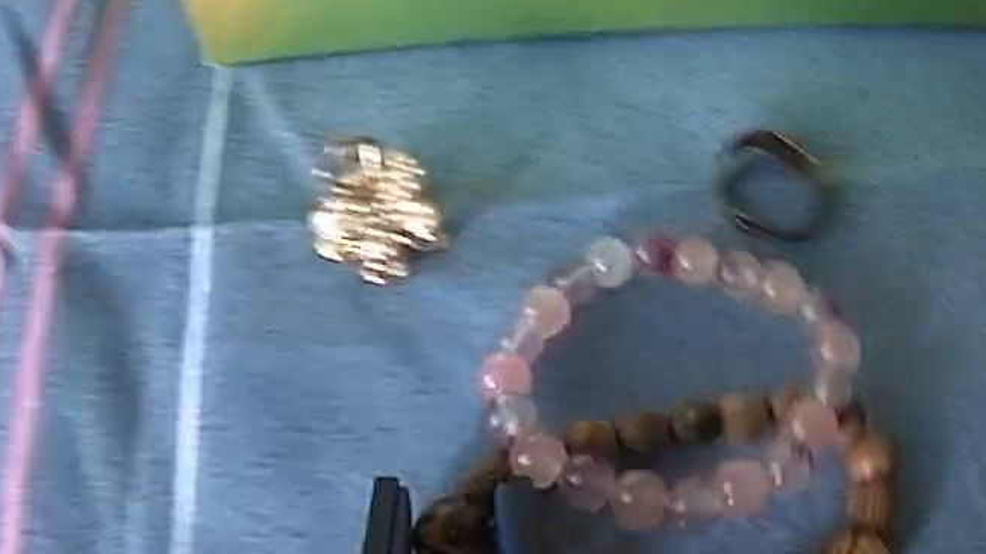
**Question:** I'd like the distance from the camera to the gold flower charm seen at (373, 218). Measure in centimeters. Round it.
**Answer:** 15

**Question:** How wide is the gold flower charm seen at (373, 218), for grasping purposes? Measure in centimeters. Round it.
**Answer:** 2

